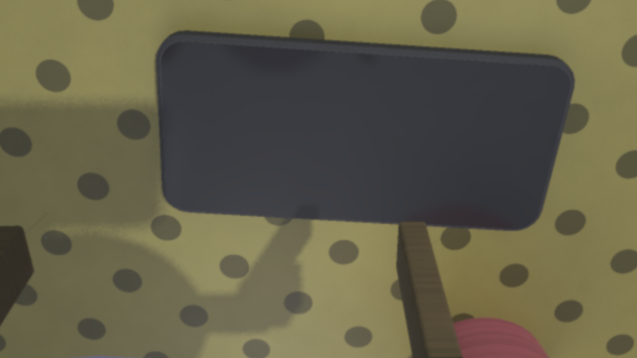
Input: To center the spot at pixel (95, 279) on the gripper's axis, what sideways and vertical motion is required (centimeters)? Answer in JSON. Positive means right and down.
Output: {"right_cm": -6.7, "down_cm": 7.8}
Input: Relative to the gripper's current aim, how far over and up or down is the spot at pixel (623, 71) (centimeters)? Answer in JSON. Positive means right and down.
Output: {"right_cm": 13.3, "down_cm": -1.3}
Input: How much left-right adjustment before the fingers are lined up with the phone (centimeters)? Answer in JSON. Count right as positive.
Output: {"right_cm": 3.9}
